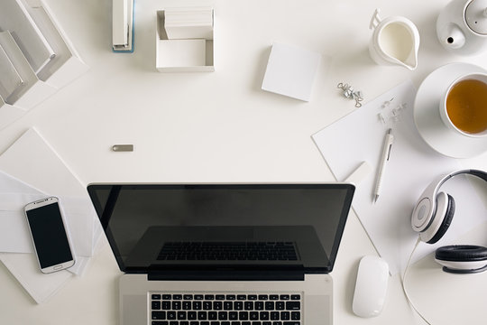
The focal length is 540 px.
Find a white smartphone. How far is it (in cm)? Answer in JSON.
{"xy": [50, 235], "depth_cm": 101.0}
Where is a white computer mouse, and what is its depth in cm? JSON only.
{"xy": [371, 286], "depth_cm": 97.3}
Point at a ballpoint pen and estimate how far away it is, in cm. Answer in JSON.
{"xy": [383, 162], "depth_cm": 97.8}
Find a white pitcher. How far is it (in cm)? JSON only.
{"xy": [394, 41], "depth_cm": 95.1}
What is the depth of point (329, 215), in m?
0.852
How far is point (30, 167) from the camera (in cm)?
101.4
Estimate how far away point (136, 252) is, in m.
0.924
